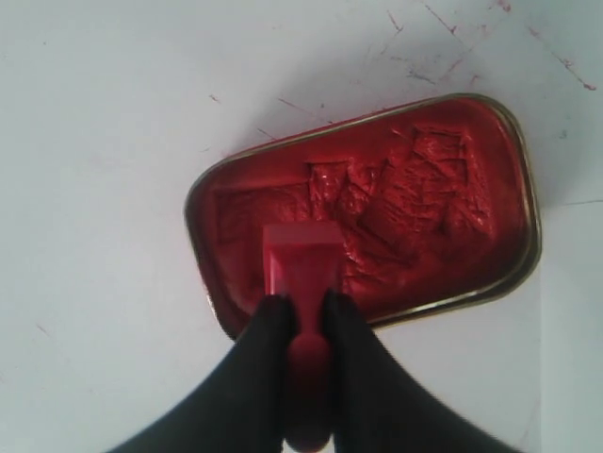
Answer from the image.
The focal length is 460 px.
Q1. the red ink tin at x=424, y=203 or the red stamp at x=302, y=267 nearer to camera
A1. The red stamp.

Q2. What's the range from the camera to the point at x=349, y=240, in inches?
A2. 7.5 in.

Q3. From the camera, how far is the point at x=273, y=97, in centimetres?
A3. 18.9 cm.

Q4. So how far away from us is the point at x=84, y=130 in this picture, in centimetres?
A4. 19.3 cm.

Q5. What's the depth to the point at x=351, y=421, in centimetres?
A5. 7.5 cm.

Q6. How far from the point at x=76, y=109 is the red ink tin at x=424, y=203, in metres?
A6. 0.147 m.

